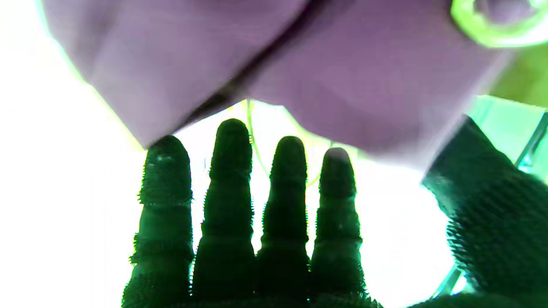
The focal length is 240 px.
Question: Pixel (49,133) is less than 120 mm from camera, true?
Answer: Nope

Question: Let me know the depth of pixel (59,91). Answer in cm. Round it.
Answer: It's about 28 cm away.

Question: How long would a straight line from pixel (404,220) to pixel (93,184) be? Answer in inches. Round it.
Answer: About 28 in.

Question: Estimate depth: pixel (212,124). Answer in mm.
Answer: 381 mm, roughly.

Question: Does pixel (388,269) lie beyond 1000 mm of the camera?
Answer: Nope

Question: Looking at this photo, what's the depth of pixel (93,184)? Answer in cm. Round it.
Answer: It's 33 cm away.

